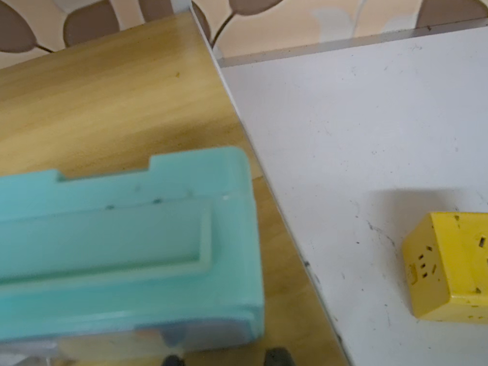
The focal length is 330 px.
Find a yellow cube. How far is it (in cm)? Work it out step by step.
Pixel: (476, 276)
Edge pixels: (479, 213), (479, 323)
Size in the image = 323 − 213 = 110 px
Actual size ≈ 7.1 cm
Depth = focal length × actual size / size in the image = 330 × 7.1 / 110 = 21.3 cm
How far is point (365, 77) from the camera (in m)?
0.374
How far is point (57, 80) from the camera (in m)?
0.195
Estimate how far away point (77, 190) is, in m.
0.086
